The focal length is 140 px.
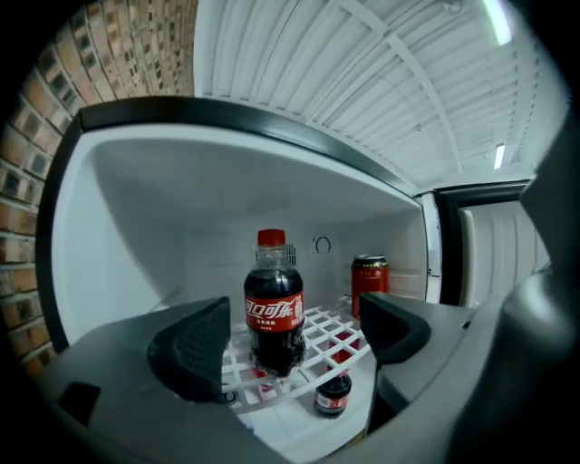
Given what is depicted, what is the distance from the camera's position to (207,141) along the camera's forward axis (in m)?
0.049

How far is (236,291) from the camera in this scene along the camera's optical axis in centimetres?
22.3

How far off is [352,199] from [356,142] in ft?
8.223

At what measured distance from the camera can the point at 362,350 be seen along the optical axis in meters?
0.134

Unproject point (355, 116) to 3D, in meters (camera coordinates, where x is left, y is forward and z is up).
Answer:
(-0.845, 1.394, 1.509)

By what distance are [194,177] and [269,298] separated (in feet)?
0.342

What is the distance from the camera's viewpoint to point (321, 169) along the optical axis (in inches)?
3.15

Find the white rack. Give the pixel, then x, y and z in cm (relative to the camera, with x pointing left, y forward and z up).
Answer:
(320,328), at (-4.7, 19.3, -16.0)

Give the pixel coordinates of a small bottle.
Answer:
(333, 394)

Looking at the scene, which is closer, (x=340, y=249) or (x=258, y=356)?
(x=258, y=356)

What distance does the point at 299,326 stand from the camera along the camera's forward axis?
0.115 m

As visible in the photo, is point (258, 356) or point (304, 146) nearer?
point (304, 146)

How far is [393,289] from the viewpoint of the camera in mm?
215

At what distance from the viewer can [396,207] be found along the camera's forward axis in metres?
0.172

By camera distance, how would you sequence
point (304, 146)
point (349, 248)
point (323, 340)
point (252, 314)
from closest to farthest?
point (304, 146) → point (252, 314) → point (323, 340) → point (349, 248)

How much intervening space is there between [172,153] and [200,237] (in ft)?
0.607

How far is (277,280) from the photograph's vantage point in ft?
0.377

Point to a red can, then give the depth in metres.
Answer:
[369,283], 0.190 metres

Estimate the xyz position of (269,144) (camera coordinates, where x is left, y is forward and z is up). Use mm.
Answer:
(11, 61, 43)

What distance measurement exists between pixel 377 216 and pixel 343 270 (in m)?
0.166
